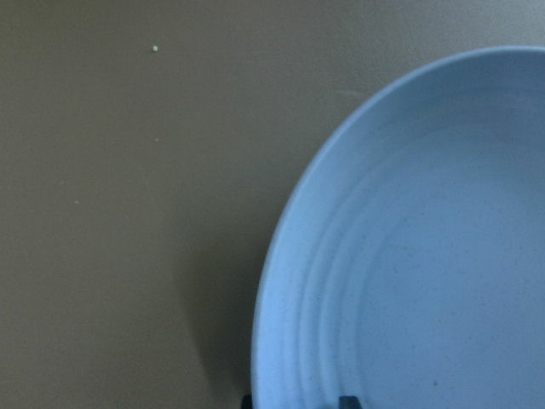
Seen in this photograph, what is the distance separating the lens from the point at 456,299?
15.6 cm

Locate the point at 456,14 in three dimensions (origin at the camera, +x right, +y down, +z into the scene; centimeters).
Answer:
(8.2, -8.6, 17.7)

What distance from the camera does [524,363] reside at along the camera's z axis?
0.505ft

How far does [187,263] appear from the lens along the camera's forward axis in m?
0.149

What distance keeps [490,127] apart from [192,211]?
0.126 m

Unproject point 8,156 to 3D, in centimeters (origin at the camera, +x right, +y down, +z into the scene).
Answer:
(-9.6, -1.8, 14.3)

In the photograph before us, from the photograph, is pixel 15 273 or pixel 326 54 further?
pixel 326 54

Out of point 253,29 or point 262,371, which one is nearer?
point 262,371

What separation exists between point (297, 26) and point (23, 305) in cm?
15.0

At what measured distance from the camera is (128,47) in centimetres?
15.4

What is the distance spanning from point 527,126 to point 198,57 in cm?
13.8

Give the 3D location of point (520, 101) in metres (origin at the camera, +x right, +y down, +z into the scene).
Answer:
(0.102, -0.043, 0.163)

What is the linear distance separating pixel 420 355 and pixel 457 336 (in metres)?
0.017

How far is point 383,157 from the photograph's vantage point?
0.158 metres

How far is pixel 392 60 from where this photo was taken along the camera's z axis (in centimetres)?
17.0

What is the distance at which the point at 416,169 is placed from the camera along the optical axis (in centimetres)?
16.0

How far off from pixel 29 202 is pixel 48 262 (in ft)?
0.076

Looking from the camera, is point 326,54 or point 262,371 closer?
point 262,371

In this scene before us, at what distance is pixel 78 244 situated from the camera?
144 mm

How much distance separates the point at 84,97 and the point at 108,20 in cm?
3.2

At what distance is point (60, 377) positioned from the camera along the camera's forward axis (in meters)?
0.139
